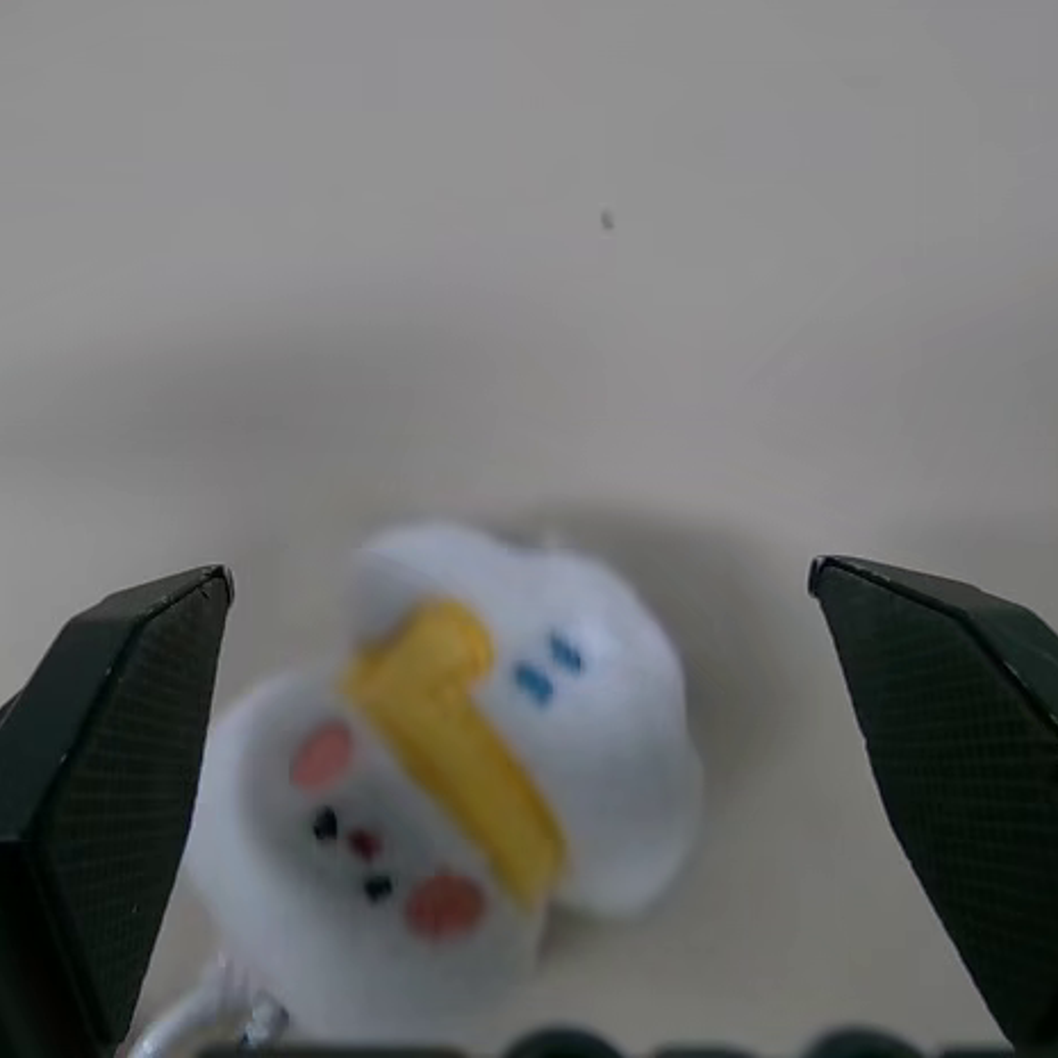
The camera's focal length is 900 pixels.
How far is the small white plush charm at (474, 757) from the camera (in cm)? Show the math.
True size ~ 7.5 cm
Endpoints: (255, 977), (637, 596)
Size in the image = sqrt((637 - 255)**2 + (977 - 596)**2) = 540 px
Depth = focal length * true size / size in the image = 900 * 7.5 / 540 = 12.5 cm
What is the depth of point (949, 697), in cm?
7.9
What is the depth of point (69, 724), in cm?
6.8
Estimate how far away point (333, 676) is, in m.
0.133
